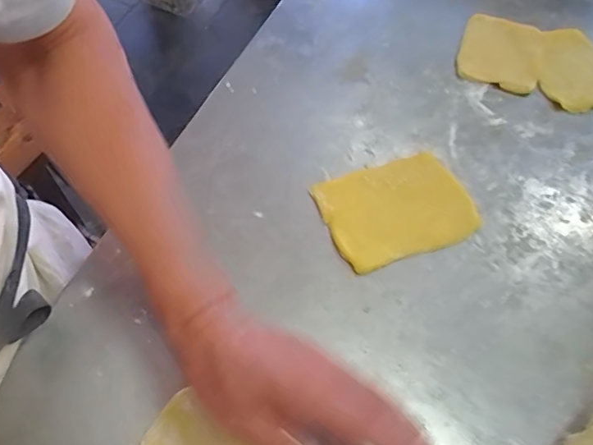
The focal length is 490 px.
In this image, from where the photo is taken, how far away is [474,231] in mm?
490

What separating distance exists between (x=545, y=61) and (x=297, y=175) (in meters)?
0.389

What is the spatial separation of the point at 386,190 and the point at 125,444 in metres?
0.326

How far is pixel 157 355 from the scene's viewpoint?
39.6 cm

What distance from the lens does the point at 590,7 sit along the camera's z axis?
762mm

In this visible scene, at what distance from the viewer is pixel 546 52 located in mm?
653

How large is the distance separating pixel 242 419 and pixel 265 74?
0.422 metres

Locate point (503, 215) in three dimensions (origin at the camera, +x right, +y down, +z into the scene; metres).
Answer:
(0.210, -0.007, 0.506)

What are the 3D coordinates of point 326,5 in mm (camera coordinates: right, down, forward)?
(42, -309, 699)

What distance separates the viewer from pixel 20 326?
0.365 m

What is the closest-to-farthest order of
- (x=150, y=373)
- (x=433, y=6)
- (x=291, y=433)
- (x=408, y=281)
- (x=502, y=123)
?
1. (x=291, y=433)
2. (x=150, y=373)
3. (x=408, y=281)
4. (x=502, y=123)
5. (x=433, y=6)

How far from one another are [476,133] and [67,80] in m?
0.432

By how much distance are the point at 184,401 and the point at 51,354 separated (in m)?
0.121

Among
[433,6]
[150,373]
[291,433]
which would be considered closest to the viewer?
[291,433]

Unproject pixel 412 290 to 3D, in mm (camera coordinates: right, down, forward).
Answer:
(104, 61, 443)

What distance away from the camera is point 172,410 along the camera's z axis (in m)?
0.371

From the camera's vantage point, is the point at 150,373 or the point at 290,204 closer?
the point at 150,373

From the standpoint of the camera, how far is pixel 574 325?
1.460ft

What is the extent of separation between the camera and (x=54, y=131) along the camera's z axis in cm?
32.7

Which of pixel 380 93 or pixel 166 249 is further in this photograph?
pixel 380 93

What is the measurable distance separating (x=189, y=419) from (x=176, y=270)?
0.421ft

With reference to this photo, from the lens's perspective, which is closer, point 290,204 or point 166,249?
point 166,249

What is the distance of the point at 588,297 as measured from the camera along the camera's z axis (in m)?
0.461
